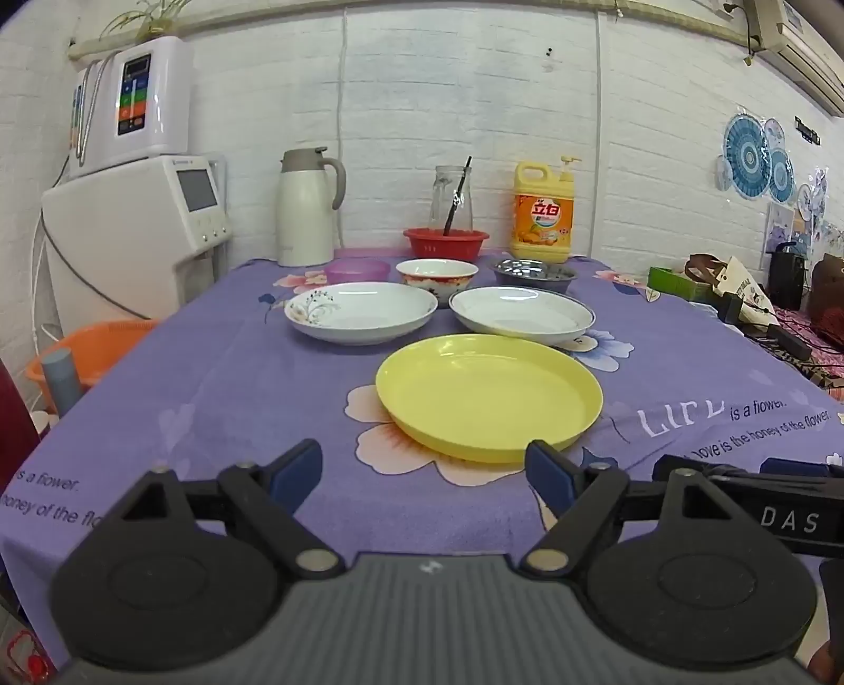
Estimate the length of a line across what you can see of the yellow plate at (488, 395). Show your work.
Actual size: about 17.1 cm
Opposite edges: (375, 384), (600, 414)
Apparent size = sqrt((600 - 375)^2 + (414 - 384)^2) = 227 px
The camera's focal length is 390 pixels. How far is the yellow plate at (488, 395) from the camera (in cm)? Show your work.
Depth = focal length * actual size / apparent size = 390 * 17.1 / 227 = 29.4 cm
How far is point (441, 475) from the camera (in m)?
0.23
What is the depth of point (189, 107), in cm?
63.2
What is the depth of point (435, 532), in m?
0.19
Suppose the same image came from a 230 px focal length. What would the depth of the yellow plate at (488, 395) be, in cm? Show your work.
Depth = focal length * actual size / apparent size = 230 * 17.1 / 227 = 17.3 cm
